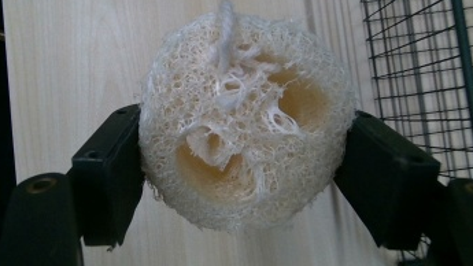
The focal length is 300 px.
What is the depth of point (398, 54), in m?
0.199
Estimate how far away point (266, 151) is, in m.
0.070
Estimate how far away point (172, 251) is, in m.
0.193
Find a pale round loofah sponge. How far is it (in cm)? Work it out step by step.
Location: (248, 103)
Endpoints: (228, 229), (262, 20)
Size in pixels = sqrt((262 - 228)^2 + (229 - 20)^2) = 212 px
Physical size: about 5.0 cm
Distance = focal length * physical size / size in pixels = 300 * 5.0 / 212 = 7.1 cm
